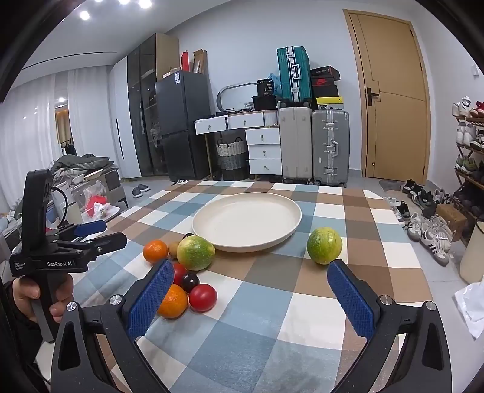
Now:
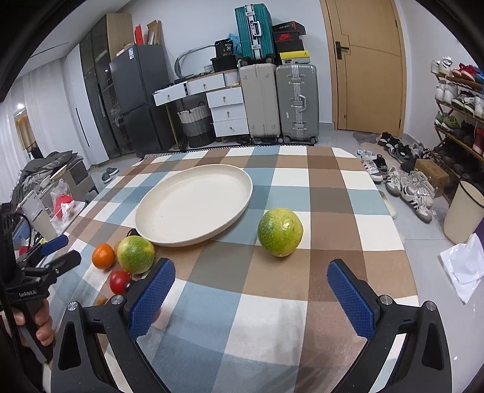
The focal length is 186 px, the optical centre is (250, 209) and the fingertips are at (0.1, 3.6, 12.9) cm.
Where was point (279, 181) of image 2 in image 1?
[320, 213]
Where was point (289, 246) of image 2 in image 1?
[332, 254]
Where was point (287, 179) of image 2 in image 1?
[326, 212]
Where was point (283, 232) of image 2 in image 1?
[328, 242]
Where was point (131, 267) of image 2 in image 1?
[191, 262]
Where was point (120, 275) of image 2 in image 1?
[177, 268]
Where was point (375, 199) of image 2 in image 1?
[399, 231]
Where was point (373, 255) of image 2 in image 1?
[397, 272]
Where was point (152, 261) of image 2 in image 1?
[210, 261]
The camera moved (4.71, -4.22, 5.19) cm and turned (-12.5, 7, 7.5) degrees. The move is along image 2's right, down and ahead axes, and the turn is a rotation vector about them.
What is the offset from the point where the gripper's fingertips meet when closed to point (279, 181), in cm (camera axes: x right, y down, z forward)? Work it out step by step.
In image 1: (320, 213)
Lens distortion: small
Corrected for the turn = (320, 213) rotated by (12.5, -7, -7.5) degrees = (294, 165)
Disparity in y = 165 - 181 = -16 px
Pixels from centre = 165 - 209 = -44 px
Depth = (focal length * move down - pixels from centre * move ahead) / disparity = (186 * (-4.22) - (-44) * 5.19) / (-16) = (-784.92 - (-228.36)) / (-16) = -556.56 / (-16) = 34.8 cm
Right of the camera = (x - centre x) * depth / focal length = (279 - 250) * 34.8 / 186 = 5.4 cm
Down from the camera = (y - centre y) * depth / focal length = (181 - 209) * 34.8 / 186 = -5.2 cm
From the fingertips = (right, down, depth) - fingertips = (5.4, -5.2, 34.8) - (0.1, 3.6, 12.9) = (5.3, -8.8, 21.9) cm
Would the fingertips close on that exact spot? no
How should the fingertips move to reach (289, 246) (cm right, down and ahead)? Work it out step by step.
In image 1: (332, 254)
Lens distortion: too large to triangulate
Depth ~ 19.8 cm
Right of the camera ~ 4.2 cm
Down from the camera ~ 4.1 cm
From the fingertips = (right, down, depth) - fingertips = (4.2, 4.1, 19.8) - (0.1, 3.6, 12.9) = (4.1, 0.5, 6.9) cm
Would the fingertips close on that exact spot? no
